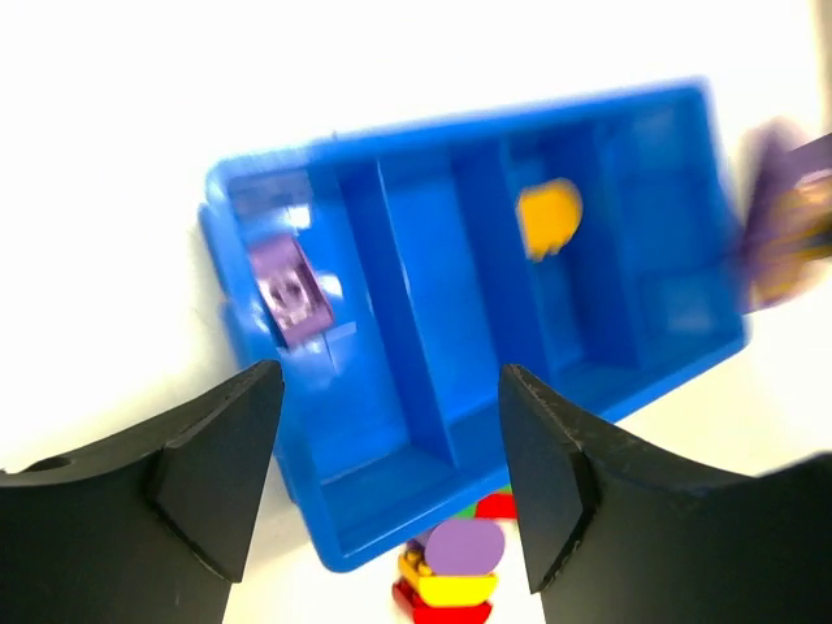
**How far do the arm's fingertips sit from the purple oval lego near (466, 546)? Tell me briefly.**
About 232 mm.

